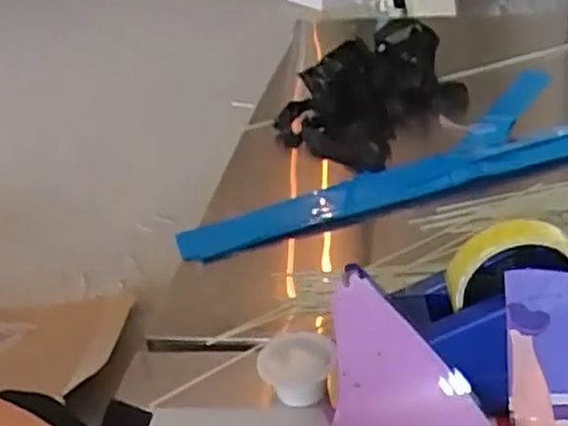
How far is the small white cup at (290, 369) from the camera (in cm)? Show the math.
Endpoints: (256, 362), (333, 362)
Physical size ≈ 5.4 cm
Size in pixels = 333 − 256 = 77 px
Focal length ≈ 740 px
Depth = focal length × physical size ÷ size in pixels = 740 × 5.4 ÷ 77 = 51.9 cm
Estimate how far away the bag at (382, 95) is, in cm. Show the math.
Endpoints: (278, 141), (437, 34)
Physical size ≈ 22.6 cm
Size in pixels = √((437 − 278)² + (141 − 34)²) = 192 px
Depth = focal length × physical size ÷ size in pixels = 740 × 22.6 ÷ 192 = 87.1 cm
